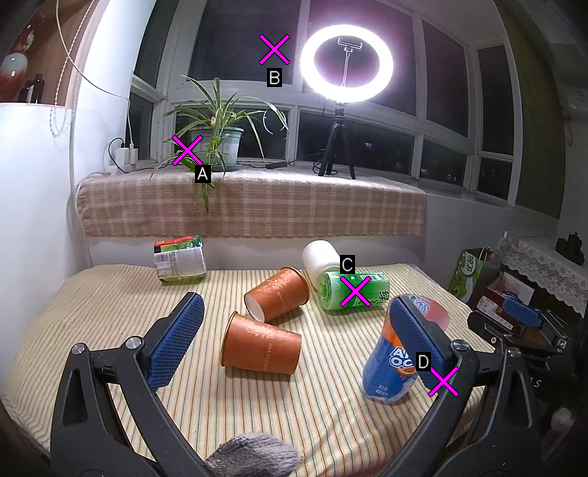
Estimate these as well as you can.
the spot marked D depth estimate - 5.4 cm.
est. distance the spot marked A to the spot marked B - 106.4 cm.
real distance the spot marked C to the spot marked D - 30.4 cm.
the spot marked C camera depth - 35.1 cm.
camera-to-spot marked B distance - 96.4 cm.
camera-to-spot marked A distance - 37.0 cm.
